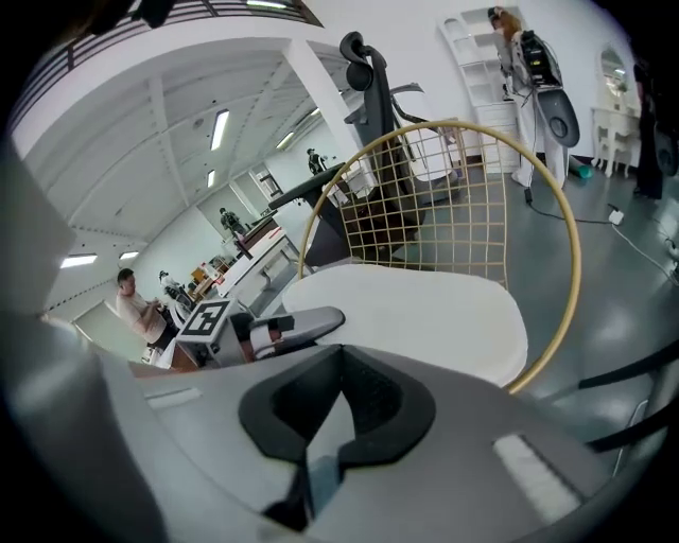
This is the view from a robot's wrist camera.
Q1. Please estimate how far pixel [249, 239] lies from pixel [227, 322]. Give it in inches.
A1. Straight line: 116 inches.

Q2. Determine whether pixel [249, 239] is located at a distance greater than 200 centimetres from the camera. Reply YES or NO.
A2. YES

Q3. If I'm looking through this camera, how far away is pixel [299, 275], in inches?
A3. 16 inches from the camera.

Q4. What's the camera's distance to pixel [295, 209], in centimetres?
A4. The camera is 389 centimetres from pixel [295, 209].

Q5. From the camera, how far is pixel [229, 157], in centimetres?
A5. Roughly 348 centimetres from the viewpoint.

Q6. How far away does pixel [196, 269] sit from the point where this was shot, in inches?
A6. That's 162 inches.

